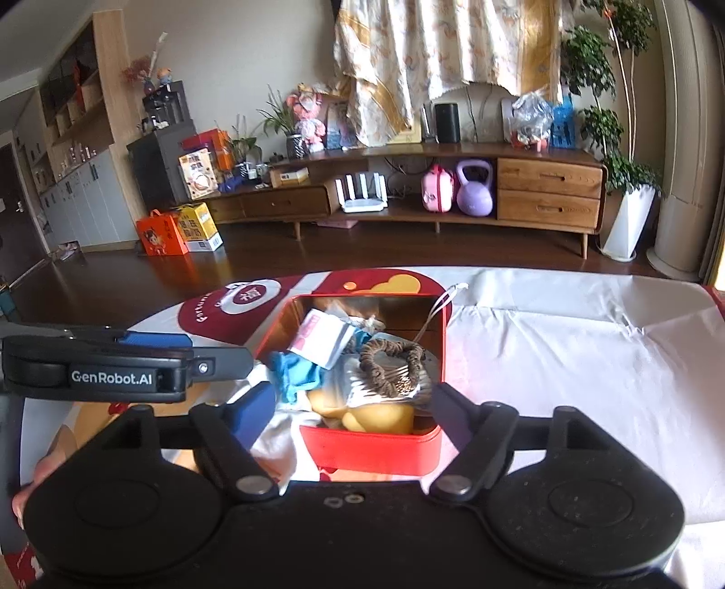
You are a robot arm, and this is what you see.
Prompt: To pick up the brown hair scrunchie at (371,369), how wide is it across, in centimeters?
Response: I'd estimate 4.9 centimeters.

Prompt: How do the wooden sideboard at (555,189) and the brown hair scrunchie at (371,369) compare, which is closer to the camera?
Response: The brown hair scrunchie, by the look of it.

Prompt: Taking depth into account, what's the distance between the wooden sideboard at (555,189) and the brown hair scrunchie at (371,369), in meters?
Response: About 1.377 meters.

